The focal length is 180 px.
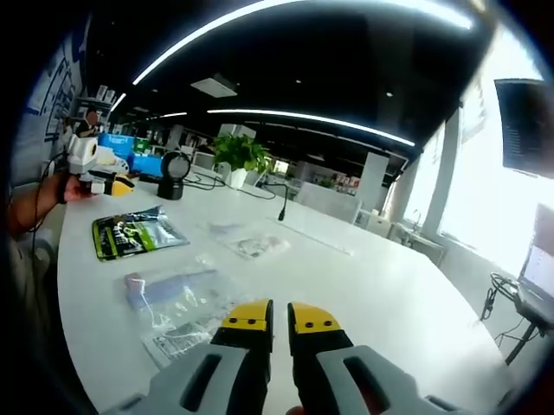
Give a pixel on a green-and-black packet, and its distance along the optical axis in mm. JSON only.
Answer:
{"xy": [134, 231], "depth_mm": 209}

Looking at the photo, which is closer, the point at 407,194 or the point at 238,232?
the point at 238,232

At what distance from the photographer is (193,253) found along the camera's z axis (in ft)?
0.818

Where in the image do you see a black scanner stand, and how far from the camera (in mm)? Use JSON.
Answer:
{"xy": [174, 171], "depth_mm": 432}

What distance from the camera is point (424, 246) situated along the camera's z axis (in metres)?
1.348

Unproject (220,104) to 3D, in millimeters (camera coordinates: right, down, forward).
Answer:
(-1904, -3086, 4265)

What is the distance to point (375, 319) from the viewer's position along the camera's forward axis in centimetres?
21.6

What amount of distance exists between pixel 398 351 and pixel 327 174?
5196 millimetres

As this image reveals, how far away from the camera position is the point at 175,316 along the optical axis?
0.130 meters

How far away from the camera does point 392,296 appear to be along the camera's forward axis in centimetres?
29.6

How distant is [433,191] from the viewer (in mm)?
2066

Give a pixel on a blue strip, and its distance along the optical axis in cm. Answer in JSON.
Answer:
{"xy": [164, 288], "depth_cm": 15.7}

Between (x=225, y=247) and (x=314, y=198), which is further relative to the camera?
(x=314, y=198)

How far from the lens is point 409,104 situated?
2152 mm

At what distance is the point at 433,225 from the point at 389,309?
2.166 meters

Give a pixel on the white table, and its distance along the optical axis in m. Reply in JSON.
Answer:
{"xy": [407, 294], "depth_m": 0.314}

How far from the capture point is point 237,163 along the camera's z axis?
0.950m

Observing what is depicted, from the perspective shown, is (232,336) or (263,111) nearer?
(232,336)

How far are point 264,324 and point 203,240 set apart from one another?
264mm

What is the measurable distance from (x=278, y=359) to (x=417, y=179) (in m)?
4.261

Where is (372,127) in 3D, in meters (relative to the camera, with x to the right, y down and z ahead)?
(1.878, -1.902, 3.436)
